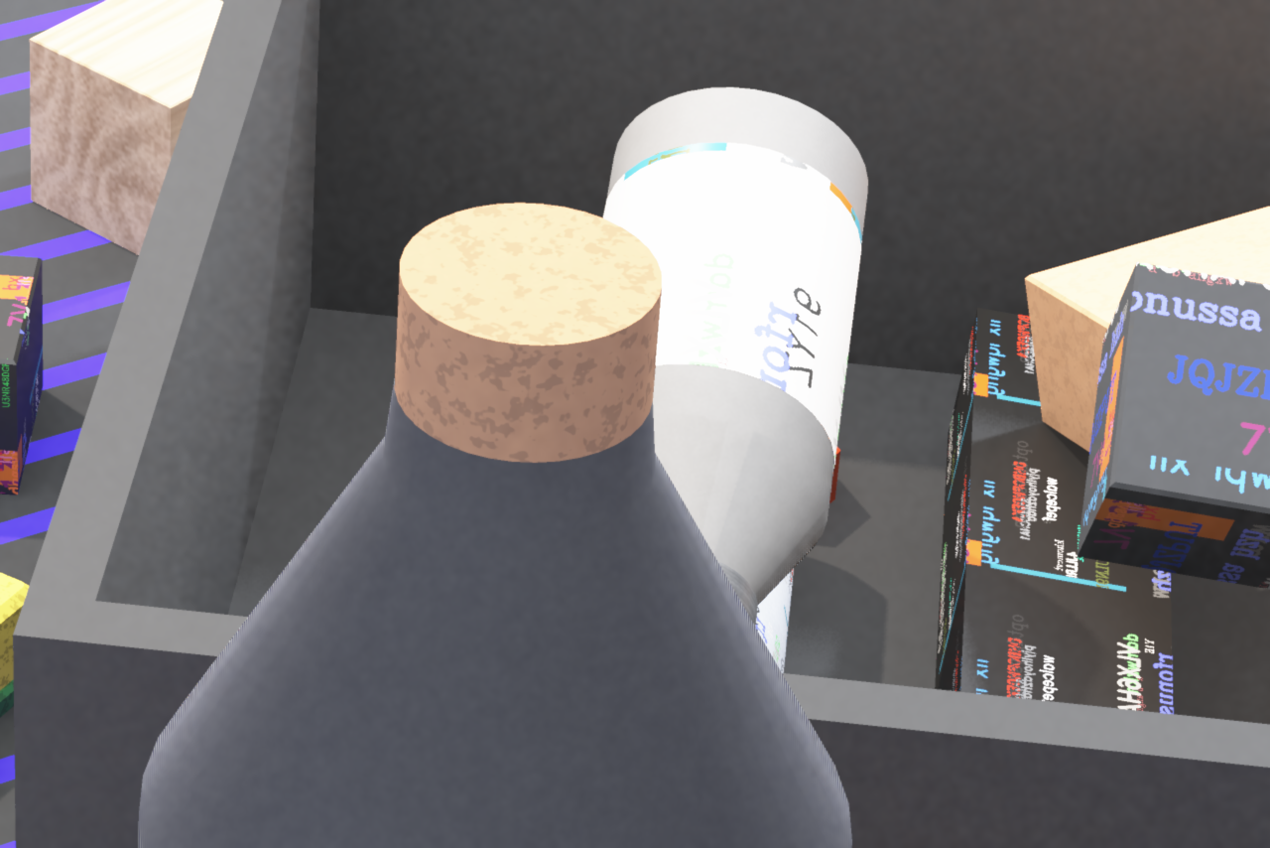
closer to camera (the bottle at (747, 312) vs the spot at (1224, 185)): The bottle at (747, 312).
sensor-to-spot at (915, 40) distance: 102 centimetres.
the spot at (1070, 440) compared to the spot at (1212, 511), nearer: The spot at (1212, 511).
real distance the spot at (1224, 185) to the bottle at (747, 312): 21 centimetres.
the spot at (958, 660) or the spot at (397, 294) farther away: The spot at (397, 294).
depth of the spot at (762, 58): 103 centimetres.
